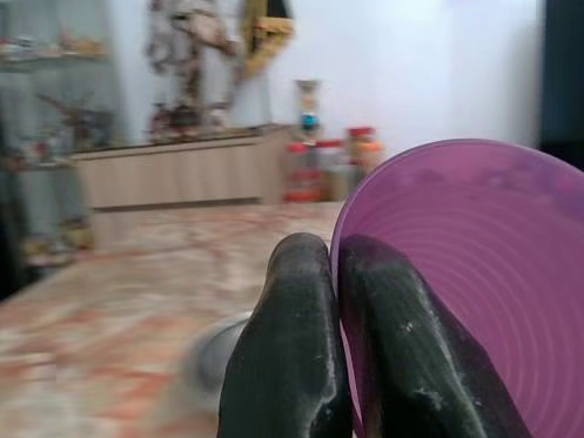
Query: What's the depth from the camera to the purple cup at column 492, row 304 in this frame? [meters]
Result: approximately 0.137 meters
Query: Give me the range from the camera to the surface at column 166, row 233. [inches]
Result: approximately 39.4 inches
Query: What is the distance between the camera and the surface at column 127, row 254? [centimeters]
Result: approximately 88.2 centimeters
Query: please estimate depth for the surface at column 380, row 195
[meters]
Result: approximately 0.117 meters
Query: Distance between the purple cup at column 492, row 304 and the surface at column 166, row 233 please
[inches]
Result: approximately 36.3 inches
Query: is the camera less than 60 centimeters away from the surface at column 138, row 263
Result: no
